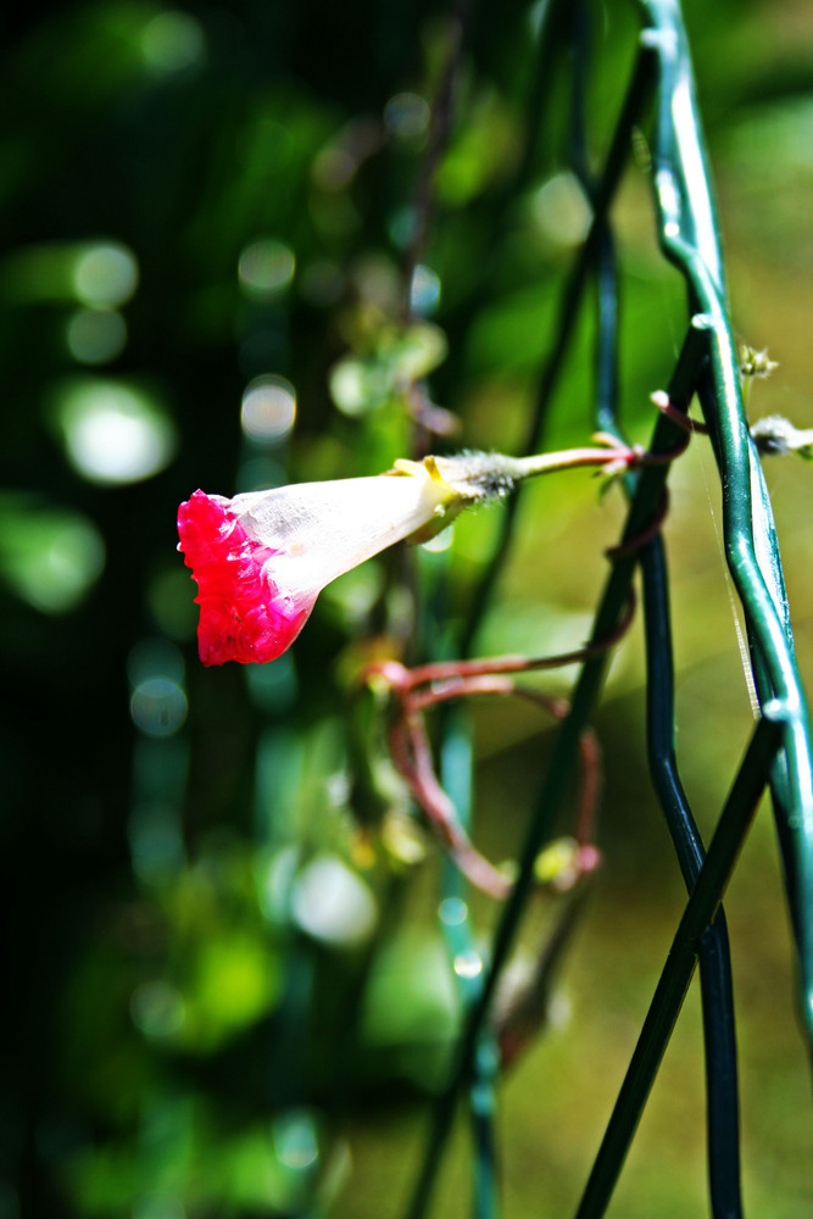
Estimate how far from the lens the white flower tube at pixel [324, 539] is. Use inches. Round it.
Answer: That's 7 in.
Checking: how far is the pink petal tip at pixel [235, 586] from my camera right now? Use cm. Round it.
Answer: I'd say 18 cm.
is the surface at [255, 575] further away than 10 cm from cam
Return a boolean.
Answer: True
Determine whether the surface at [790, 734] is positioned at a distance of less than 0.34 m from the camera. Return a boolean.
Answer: True
